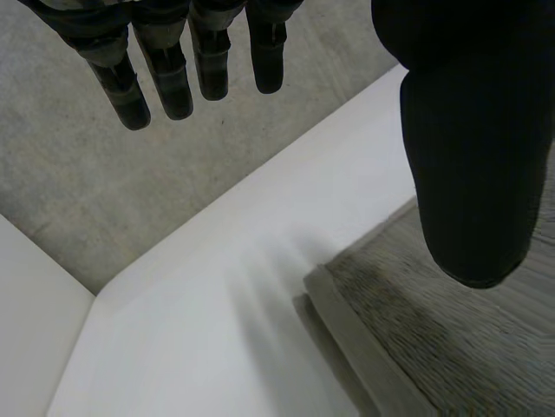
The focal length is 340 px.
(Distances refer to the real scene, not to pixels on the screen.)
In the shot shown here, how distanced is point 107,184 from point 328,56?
1.398ft

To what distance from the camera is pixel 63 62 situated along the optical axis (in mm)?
477

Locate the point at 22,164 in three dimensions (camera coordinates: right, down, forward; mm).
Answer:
(-376, -69, 496)

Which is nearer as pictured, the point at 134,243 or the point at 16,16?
the point at 16,16

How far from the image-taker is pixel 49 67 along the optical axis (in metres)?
0.474

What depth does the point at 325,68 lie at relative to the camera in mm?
593

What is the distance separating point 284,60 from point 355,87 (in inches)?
5.50

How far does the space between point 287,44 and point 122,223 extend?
1.324 feet

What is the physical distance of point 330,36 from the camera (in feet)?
1.905

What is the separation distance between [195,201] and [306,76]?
28.8 centimetres

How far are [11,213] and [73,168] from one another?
0.366ft

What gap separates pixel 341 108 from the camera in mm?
597

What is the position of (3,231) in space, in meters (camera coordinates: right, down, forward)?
(-0.415, 0.030, 0.510)

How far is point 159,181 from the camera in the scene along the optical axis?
560mm

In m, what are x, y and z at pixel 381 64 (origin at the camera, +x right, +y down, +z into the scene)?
(0.188, -0.269, 0.621)

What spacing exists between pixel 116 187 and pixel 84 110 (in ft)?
0.399

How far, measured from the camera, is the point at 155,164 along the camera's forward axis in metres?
0.552

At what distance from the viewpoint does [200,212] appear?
1.861ft

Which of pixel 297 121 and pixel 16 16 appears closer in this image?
pixel 16 16

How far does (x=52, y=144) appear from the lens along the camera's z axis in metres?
0.500
